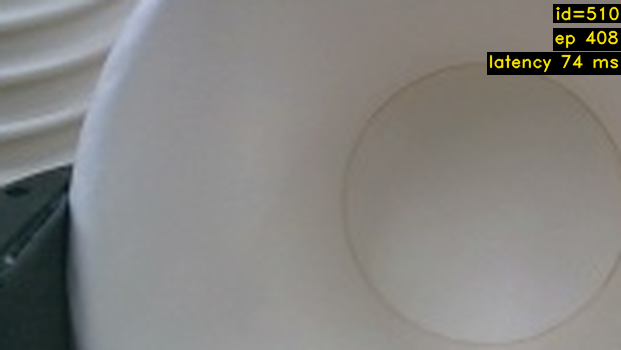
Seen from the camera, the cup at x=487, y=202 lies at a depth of 11.0 cm.
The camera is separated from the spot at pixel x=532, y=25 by 9.4 cm.
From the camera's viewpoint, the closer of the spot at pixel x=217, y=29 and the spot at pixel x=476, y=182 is the spot at pixel x=217, y=29.
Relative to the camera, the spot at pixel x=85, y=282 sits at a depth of 8.4 cm.
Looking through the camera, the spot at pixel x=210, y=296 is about 9.6 cm away.
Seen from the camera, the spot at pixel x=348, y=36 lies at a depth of 9.5 cm.
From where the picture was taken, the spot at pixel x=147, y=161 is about 8.7 cm away.
